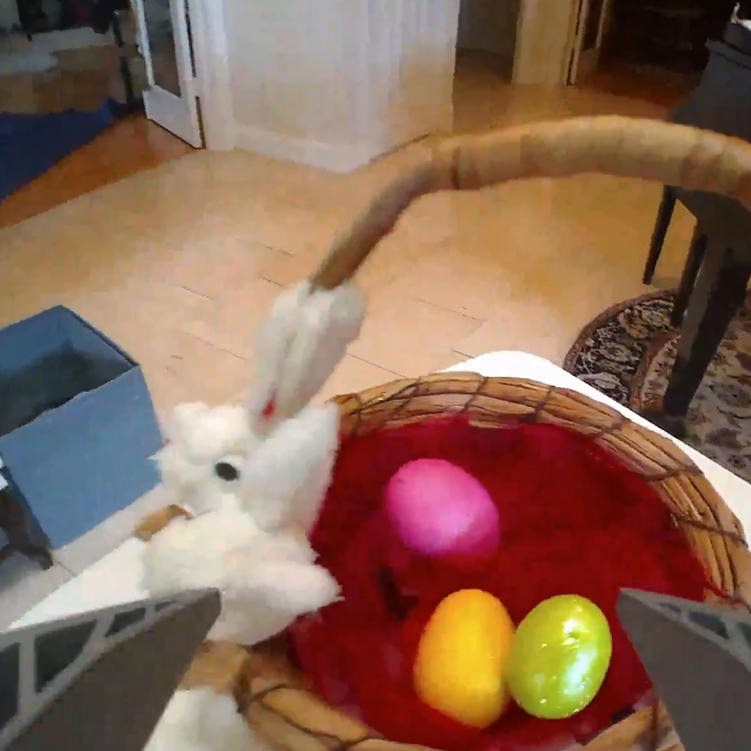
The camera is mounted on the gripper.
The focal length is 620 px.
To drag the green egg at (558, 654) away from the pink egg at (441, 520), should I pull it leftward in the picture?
no
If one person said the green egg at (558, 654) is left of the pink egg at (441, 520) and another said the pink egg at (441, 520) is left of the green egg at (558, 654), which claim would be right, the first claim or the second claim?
the second claim
